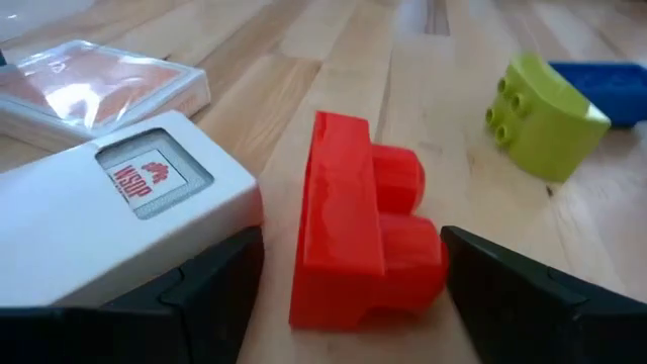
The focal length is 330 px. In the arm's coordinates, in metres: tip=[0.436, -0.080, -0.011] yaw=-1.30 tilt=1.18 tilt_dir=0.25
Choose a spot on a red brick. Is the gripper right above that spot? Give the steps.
Red brick: at (353, 243)
Spot straight below the gripper: (355, 242)
Gap right in the image ≈ -0.005 m
Gap up in the image ≈ -0.021 m
Image right, in the arm's axes = (cos(yaw), sin(yaw)) = (cos(-1.30), sin(-1.30)) = (0.267, -0.964)
Image up, in the arm's axes = (-sin(yaw), cos(yaw)) = (0.964, 0.267)
Move = gap right · image right + gap up · image up = -0.005 · (0.267, -0.964) + (-0.021) · (0.964, 0.267) = (-0.022, -0.001) m
Goal = tip + move = (0.436, -0.080) + (-0.022, -0.001) = (0.414, -0.081) m
Length of the move = √((-0.022)² + (-0.001)²) = 0.022 m
Lined up (within 0.02 m)? 0.022 ≥ 0.02, so no
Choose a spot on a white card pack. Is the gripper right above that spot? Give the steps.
White card pack: at (120, 222)
Spot straight below the gripper: (355, 242)
Gap right in the image ≈ -0.069 m
Gap up in the image ≈ -0.007 m (as if seen from straight overhead; perspective puts the point's pixel above the landing spot)
Image right, in the arm's axes = (cos(yaw), sin(yaw)) = (cos(-1.30), sin(-1.30)) = (0.267, -0.964)
Image up, in the arm's axes = (-sin(yaw), cos(yaw)) = (0.964, 0.267)
Move = gap right · image right + gap up · image up = -0.069 · (0.267, -0.964) + (-0.007) · (0.964, 0.267) = (-0.025, 0.065) m
Goal = tip + move = (0.436, -0.080) + (-0.025, 0.065) = (0.411, -0.015) m
Length of the move = √((-0.025)² + 0.065²) = 0.070 m
Lined up (within 0.02 m)? 0.070 ≥ 0.02, so no
